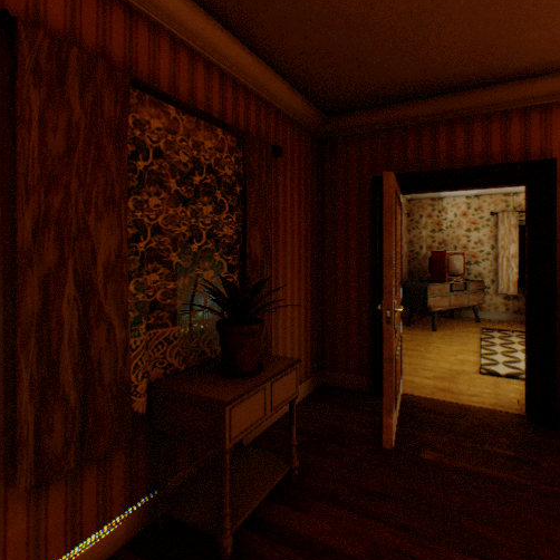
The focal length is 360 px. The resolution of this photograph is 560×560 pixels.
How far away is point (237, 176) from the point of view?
3.01m

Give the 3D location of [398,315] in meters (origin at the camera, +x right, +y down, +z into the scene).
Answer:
(1.17, 0.33, 3.50)

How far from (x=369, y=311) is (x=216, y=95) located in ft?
9.03

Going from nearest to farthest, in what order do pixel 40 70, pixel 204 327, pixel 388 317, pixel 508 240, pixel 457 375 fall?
pixel 40 70
pixel 388 317
pixel 457 375
pixel 508 240
pixel 204 327

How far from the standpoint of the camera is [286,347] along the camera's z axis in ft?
12.0

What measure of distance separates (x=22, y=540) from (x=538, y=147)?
4.49 meters

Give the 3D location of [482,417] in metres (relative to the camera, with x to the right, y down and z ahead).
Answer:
(1.96, 1.31, 3.49)

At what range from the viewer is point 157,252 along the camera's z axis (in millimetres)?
2332

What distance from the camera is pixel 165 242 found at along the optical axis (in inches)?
91.5

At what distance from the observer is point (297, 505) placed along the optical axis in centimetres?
237

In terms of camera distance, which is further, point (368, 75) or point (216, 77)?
point (368, 75)

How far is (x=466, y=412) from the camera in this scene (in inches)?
142

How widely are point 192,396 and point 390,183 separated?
2.13 meters

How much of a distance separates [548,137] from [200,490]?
13.2 feet

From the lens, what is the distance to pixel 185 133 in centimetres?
232

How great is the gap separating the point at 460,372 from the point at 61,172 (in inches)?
195

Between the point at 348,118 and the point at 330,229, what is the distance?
129cm

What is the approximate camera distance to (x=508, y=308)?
324 inches

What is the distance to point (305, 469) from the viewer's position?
2.75 meters

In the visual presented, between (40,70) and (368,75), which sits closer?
(40,70)

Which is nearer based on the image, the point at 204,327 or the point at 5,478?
the point at 5,478

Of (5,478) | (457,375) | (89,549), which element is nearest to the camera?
(5,478)

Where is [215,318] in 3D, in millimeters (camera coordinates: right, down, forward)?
(-4275, 2475, 24584)
